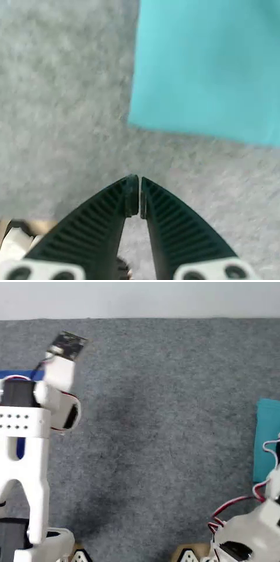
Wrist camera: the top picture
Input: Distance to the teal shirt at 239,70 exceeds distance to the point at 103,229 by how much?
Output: 7.7 cm
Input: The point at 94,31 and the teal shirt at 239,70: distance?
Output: 9.9 cm
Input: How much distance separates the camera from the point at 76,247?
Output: 8.6 cm
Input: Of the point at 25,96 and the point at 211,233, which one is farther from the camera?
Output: The point at 25,96
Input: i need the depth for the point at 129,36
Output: 17.2 cm
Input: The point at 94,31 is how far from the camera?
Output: 17.3 cm
